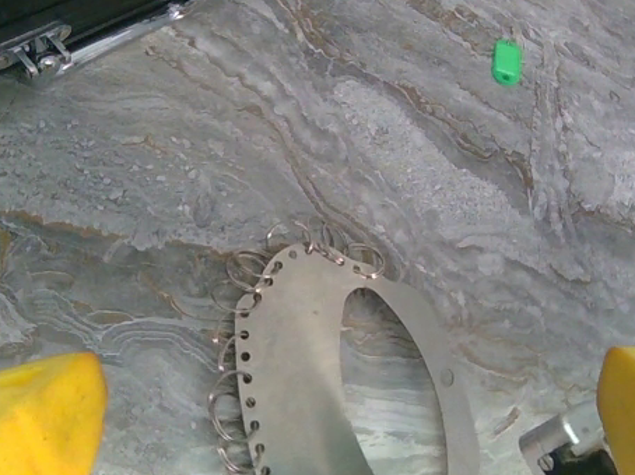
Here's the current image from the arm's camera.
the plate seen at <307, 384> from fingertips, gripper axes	Left 19 mm / down 130 mm / forward 123 mm.
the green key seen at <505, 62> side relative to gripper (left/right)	Right.
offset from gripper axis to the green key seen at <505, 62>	Right 125 mm / down 35 mm.
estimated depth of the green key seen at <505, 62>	436 mm.
